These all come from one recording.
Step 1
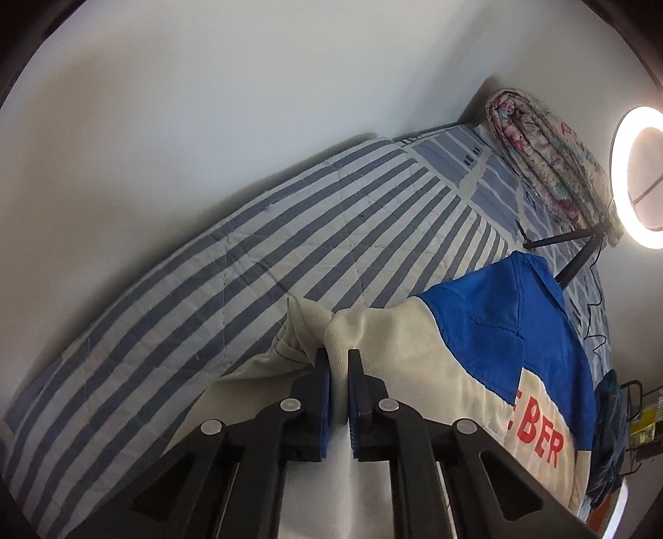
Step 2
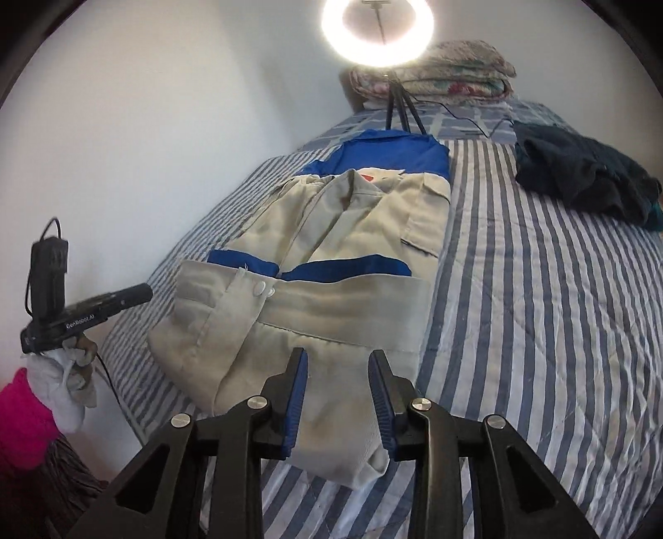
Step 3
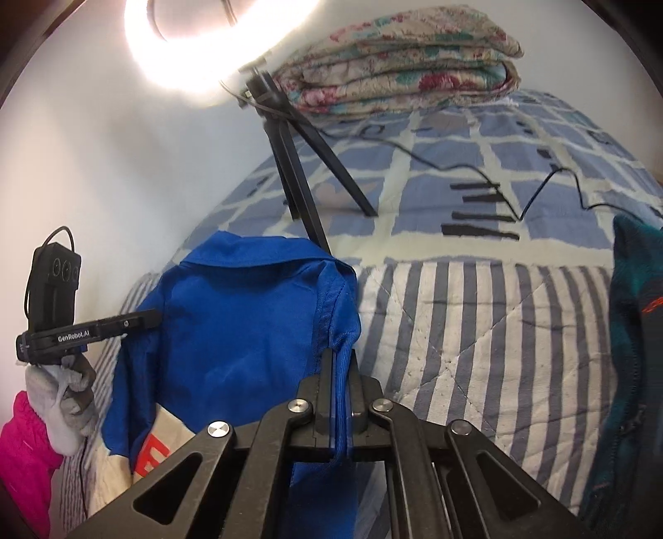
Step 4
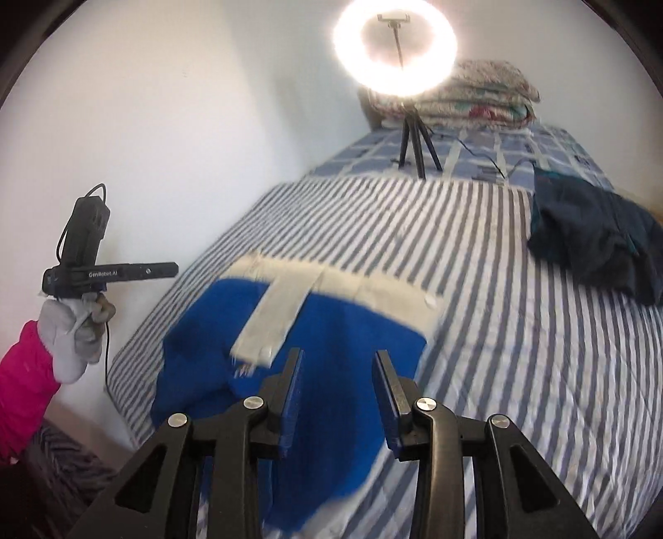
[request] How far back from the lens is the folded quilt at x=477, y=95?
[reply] approx. 27.0 inches
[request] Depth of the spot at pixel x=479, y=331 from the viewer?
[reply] approx. 9.4 inches
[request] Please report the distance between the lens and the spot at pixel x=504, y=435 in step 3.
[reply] approx. 4.0 inches
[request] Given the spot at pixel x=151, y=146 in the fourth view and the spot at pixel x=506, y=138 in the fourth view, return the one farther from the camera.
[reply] the spot at pixel x=506, y=138 in the fourth view
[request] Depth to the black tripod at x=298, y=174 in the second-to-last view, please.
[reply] approx. 8.1 inches
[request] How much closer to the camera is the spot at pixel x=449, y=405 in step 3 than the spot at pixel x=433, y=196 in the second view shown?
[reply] 6.4 inches
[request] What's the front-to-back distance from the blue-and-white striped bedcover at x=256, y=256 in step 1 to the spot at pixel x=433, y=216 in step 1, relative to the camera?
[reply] approx. 3.7 inches
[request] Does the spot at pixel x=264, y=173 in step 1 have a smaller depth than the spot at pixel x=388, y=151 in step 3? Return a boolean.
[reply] true
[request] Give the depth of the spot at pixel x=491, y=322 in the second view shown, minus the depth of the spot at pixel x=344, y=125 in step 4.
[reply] -29.9 inches
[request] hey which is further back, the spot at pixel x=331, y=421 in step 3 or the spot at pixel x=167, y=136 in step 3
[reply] the spot at pixel x=167, y=136 in step 3
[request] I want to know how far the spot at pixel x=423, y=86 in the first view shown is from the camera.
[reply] approx. 14.2 inches
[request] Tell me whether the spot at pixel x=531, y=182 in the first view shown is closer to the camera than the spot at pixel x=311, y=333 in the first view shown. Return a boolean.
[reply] false
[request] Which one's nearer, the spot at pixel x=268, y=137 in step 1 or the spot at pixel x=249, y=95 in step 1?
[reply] the spot at pixel x=249, y=95 in step 1
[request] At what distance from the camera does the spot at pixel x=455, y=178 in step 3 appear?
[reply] approx. 10.8 inches
